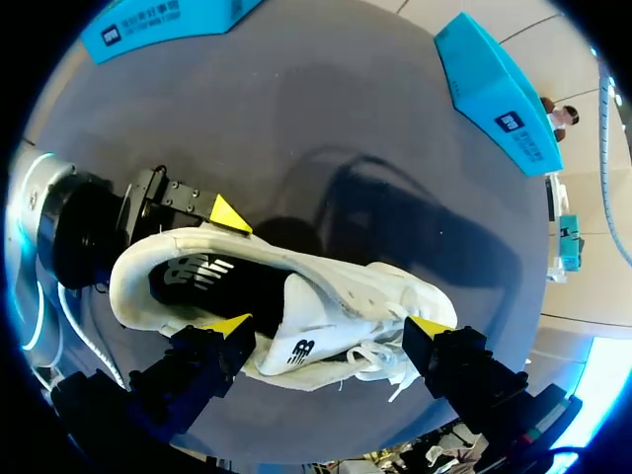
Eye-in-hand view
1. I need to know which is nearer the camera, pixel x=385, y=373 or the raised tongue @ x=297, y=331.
the raised tongue @ x=297, y=331
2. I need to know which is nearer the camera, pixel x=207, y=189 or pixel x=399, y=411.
pixel x=207, y=189
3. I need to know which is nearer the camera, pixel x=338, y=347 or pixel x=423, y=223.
pixel x=338, y=347
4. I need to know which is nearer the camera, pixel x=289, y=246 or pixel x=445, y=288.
pixel x=289, y=246
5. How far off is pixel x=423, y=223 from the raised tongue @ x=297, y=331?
20.9 cm
